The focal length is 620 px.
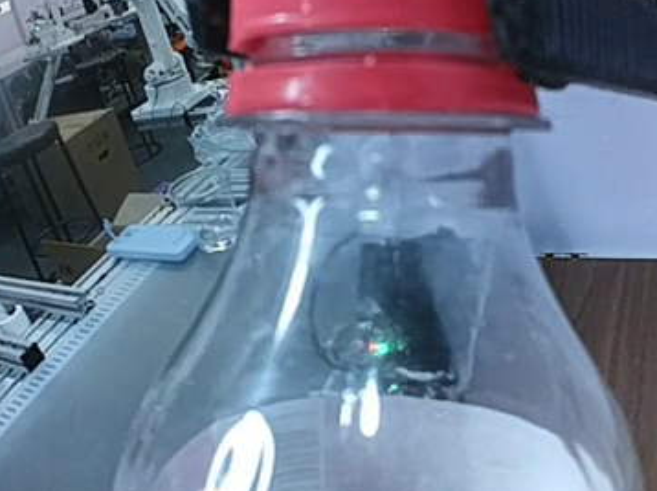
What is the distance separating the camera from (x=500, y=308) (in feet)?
0.202

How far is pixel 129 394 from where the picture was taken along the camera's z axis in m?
0.622

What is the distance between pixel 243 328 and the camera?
0.064 m

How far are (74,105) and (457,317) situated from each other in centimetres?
379.6

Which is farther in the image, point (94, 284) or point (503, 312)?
point (94, 284)

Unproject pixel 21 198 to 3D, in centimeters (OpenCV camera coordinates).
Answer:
(-130.2, -18.6, 241.6)

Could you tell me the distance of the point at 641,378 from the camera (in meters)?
0.477

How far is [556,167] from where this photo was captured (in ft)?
2.102

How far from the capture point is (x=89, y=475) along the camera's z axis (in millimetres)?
534

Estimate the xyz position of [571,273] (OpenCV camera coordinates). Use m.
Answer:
(0.254, 0.031, 0.619)

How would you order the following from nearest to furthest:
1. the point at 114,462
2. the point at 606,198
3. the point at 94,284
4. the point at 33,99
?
the point at 114,462 → the point at 606,198 → the point at 94,284 → the point at 33,99

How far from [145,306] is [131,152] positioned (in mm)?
2610

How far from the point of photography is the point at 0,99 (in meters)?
3.056

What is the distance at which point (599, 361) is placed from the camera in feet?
1.662

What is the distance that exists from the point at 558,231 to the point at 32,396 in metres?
0.637

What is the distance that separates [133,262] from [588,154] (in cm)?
61.6

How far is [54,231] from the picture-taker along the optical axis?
8.046 ft

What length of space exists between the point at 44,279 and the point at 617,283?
2.204 metres

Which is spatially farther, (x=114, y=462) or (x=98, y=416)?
(x=98, y=416)

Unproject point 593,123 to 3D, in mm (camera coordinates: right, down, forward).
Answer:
(274, -125, 595)

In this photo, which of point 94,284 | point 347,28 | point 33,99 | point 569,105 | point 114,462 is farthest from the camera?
point 33,99

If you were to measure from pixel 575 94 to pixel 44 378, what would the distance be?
2.205 ft

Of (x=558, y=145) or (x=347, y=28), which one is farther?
(x=558, y=145)
